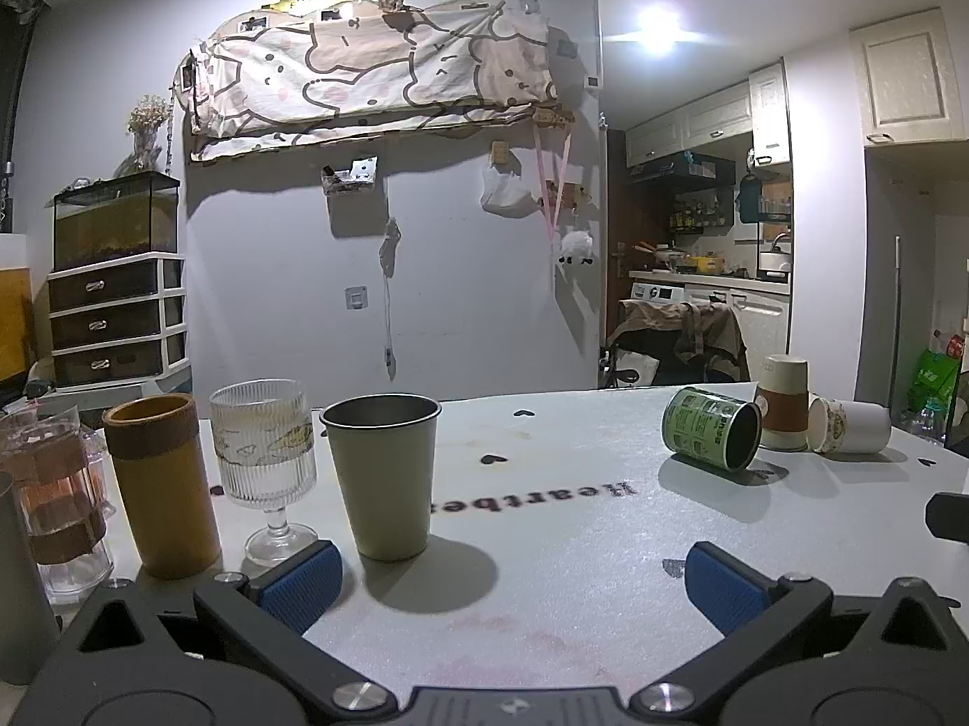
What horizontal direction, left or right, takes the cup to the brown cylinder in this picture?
left
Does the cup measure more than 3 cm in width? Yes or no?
Yes.
